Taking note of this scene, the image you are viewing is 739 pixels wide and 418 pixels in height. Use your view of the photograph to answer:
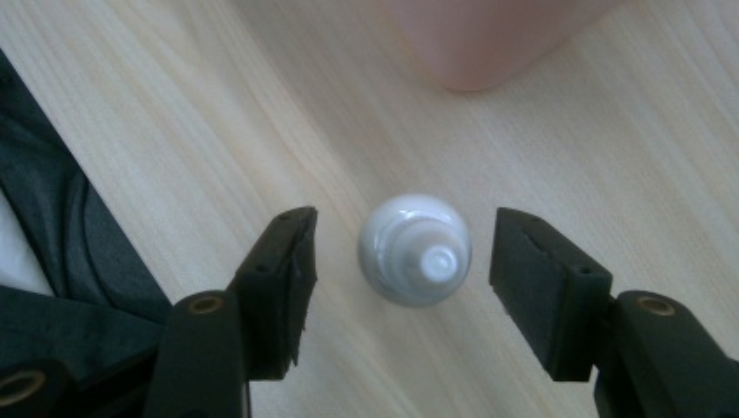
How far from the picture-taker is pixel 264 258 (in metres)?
0.076

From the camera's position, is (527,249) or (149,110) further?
(149,110)

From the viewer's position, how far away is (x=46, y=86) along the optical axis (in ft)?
0.492

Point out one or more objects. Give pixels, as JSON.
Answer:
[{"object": "pink box", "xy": [488, 42]}, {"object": "small white capped bottle", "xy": [415, 249]}]

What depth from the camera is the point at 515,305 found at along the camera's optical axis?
0.090 m

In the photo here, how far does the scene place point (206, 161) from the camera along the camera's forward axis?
0.493ft

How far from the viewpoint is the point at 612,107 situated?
153mm

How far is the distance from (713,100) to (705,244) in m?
0.059

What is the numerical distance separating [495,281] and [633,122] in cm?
10.6

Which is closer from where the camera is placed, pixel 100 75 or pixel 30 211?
pixel 100 75

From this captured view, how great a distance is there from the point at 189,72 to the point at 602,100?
16.7 cm

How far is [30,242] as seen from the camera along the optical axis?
25.5 cm

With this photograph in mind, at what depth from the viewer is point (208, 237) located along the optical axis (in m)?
0.150

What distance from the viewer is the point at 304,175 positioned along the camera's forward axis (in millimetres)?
151

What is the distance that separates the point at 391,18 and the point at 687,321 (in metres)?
0.138

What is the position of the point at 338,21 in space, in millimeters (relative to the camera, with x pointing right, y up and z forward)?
(-12, 76, 152)

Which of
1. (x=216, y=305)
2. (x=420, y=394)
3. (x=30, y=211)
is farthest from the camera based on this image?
(x=30, y=211)

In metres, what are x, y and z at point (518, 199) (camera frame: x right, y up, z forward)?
(0.061, 0.004, 0.152)
